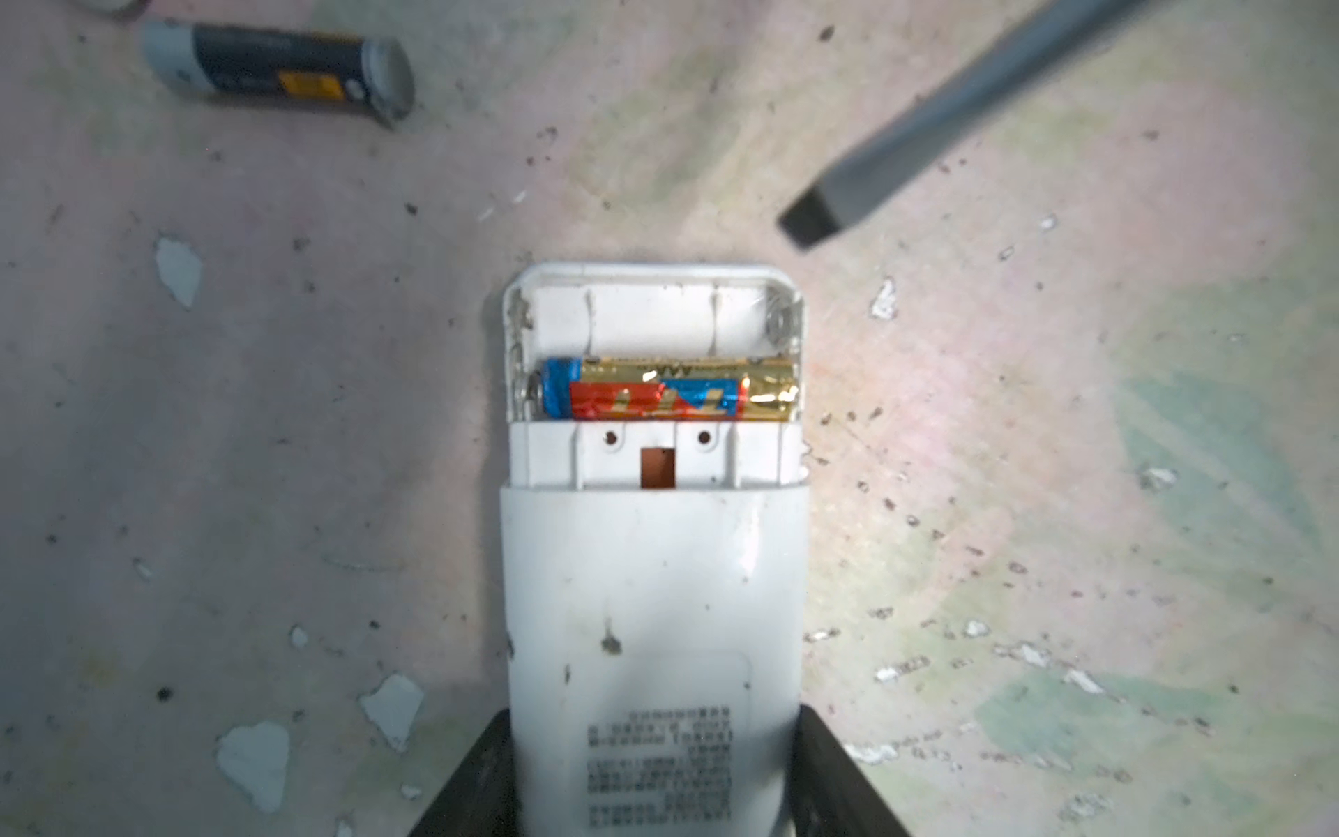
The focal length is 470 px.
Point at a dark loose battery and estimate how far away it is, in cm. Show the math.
Position in the image: (275, 69)
Endpoints: (145, 61), (413, 82)
Apparent size = √((413 - 145)² + (82 - 61)²) = 269 px
Actual size ≈ 4.6 cm
Distance = focal length · actual size / apparent size = 470 · 4.6 / 269 = 8.0 cm
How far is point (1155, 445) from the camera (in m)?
0.091
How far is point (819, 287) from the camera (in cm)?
8.9
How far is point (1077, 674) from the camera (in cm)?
9.8
